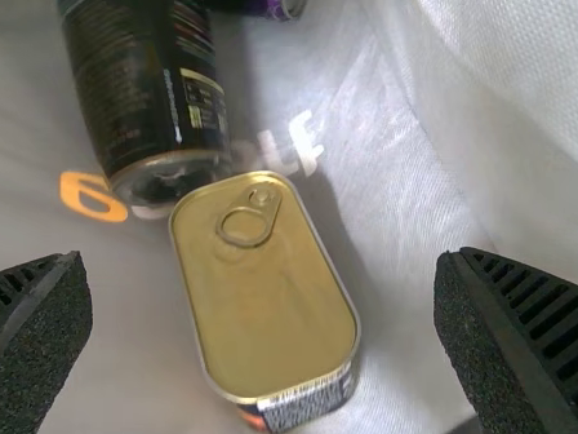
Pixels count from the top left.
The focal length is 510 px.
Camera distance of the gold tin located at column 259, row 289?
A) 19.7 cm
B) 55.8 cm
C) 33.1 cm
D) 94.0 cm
A)
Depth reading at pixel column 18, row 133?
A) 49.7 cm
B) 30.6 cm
B)
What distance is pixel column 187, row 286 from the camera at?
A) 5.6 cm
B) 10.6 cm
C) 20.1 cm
C)
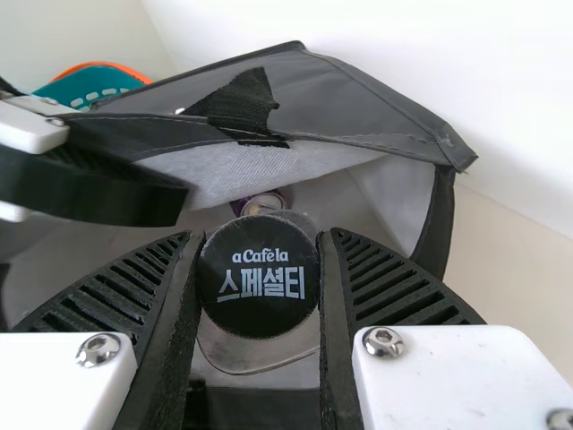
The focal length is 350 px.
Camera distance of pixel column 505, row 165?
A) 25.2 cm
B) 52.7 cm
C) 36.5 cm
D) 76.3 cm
C)
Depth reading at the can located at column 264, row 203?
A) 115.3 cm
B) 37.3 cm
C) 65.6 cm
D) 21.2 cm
B)
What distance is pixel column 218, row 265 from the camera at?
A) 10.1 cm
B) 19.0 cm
A)
